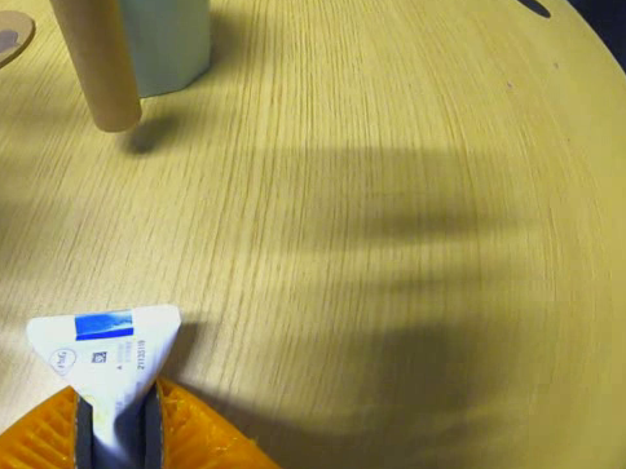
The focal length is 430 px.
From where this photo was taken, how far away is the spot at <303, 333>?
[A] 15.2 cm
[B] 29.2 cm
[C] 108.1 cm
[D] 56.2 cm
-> [A] 15.2 cm
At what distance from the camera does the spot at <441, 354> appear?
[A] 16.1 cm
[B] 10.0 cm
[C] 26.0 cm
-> [A] 16.1 cm
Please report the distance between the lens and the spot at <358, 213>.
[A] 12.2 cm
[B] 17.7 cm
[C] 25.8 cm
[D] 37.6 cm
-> [B] 17.7 cm
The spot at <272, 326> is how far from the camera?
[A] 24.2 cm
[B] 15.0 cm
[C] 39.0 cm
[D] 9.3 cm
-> [B] 15.0 cm
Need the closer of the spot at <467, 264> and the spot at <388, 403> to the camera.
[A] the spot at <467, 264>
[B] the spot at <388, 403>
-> [B] the spot at <388, 403>
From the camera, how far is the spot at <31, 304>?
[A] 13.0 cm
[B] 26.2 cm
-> [A] 13.0 cm
